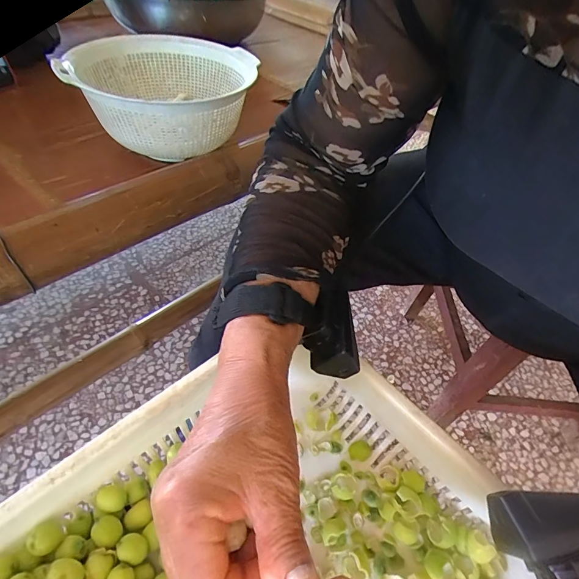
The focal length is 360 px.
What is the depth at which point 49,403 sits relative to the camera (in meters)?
0.442

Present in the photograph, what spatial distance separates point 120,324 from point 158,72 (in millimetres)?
493

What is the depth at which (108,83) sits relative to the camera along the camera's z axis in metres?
0.439

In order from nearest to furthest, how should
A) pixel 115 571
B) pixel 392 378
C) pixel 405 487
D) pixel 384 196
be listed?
1. pixel 115 571
2. pixel 405 487
3. pixel 384 196
4. pixel 392 378

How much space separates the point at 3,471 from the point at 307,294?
616mm

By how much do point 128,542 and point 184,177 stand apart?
1.089 ft

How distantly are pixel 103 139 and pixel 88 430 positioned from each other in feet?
1.556

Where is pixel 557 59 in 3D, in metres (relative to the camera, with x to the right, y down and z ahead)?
(0.117, -0.101, 0.160)

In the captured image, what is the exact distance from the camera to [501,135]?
19.4 centimetres

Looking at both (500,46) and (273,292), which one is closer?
(500,46)

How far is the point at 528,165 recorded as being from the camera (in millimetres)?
194

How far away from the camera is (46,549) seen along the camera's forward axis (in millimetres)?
219

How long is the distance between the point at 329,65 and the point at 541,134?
133 mm

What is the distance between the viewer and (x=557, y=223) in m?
0.199

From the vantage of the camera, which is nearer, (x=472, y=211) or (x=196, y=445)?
(x=196, y=445)

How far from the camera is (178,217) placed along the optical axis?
40.6 centimetres

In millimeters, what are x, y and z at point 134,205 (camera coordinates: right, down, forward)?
(-155, -84, 363)

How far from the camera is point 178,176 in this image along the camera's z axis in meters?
0.398

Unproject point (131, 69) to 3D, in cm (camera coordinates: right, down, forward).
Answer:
(-19.5, -27.0, 44.8)

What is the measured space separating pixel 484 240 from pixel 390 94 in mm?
111

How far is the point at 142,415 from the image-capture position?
246mm

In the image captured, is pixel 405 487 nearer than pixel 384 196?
Yes

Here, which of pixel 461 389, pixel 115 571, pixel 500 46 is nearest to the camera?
pixel 500 46
